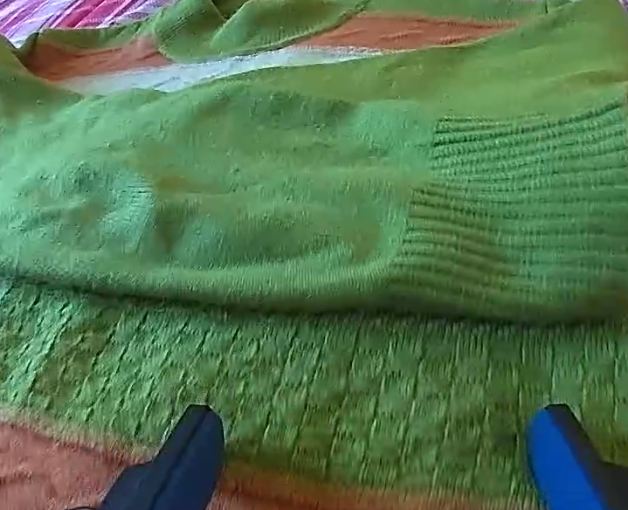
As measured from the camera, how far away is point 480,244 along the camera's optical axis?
13.6cm

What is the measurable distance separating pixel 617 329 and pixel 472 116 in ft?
0.278

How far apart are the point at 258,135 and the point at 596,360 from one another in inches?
5.54

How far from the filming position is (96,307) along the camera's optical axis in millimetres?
164

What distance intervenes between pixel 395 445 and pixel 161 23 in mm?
323

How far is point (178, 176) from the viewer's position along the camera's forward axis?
0.182m

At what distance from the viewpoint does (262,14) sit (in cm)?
29.7

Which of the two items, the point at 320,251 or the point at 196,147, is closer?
the point at 320,251

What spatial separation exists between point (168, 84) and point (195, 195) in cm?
13.9

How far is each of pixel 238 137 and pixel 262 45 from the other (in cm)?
11.4

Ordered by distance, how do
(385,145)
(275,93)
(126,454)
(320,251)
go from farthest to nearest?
(275,93) > (385,145) > (320,251) > (126,454)

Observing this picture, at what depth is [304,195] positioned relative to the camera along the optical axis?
166 millimetres

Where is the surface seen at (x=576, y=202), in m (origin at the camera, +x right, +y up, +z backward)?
(0.068, 0.014, -0.128)

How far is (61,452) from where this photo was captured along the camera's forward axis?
0.129m

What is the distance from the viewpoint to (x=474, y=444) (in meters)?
0.110

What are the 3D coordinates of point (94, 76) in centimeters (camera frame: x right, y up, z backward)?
(-14.7, 11.7, -32.0)

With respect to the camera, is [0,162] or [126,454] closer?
[126,454]

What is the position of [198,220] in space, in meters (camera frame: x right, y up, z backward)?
(-0.036, 0.011, -0.166)

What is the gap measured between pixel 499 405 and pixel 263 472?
57 mm

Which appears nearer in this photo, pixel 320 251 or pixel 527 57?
pixel 320 251

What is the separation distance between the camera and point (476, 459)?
0.108 meters

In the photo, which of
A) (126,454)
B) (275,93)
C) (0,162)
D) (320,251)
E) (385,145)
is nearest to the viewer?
(126,454)

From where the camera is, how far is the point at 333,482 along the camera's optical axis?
11.3 centimetres
